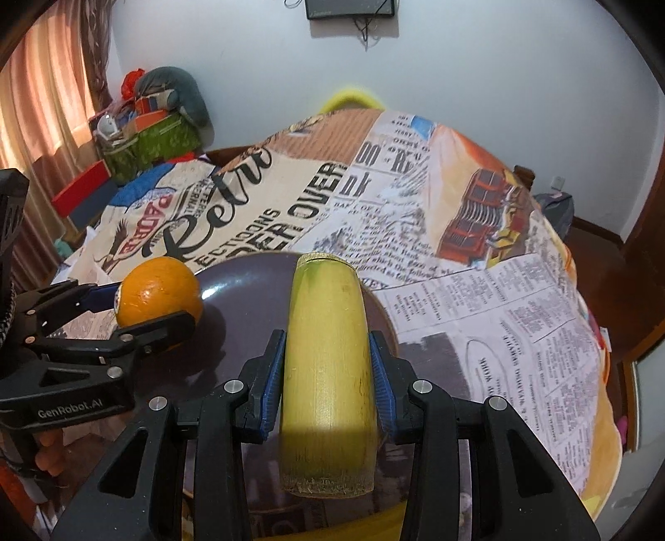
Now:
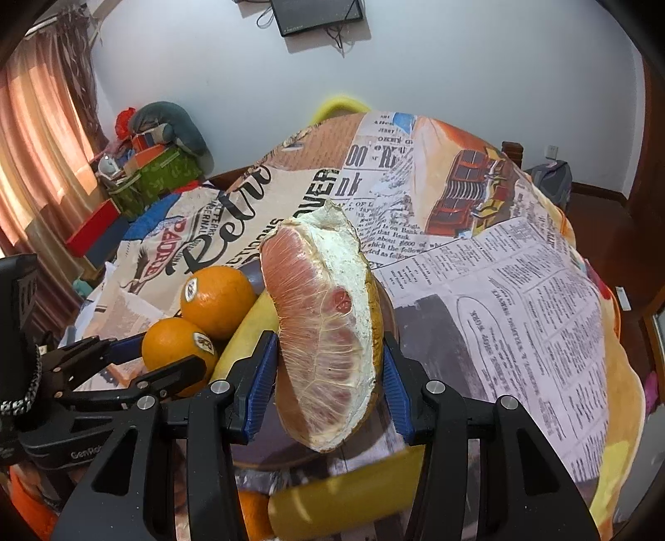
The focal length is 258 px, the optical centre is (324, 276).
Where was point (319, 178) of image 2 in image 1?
[324, 171]
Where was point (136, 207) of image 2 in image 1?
[128, 171]
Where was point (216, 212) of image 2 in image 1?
[206, 192]
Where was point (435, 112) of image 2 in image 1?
[448, 123]
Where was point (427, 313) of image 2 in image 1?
[433, 355]
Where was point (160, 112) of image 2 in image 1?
[168, 77]
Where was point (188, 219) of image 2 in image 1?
[175, 195]
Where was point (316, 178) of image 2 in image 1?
[321, 171]
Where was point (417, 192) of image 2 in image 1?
[431, 207]
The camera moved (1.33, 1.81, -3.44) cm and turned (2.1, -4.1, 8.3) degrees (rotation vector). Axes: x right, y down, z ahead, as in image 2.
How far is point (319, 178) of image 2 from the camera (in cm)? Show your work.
Match in image 1: (324, 171)
Lens distortion: small
Without the rotation = (324, 171) rotated by (-2.1, 4.1, -8.3) degrees = (328, 182)
Parallax in x = 328 - 319 = 9 px, too small to triangulate
Depth: about 40.2 cm
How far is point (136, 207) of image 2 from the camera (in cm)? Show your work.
Match in image 1: (128, 171)
Lens distortion: too large to triangulate
Depth: about 126.9 cm
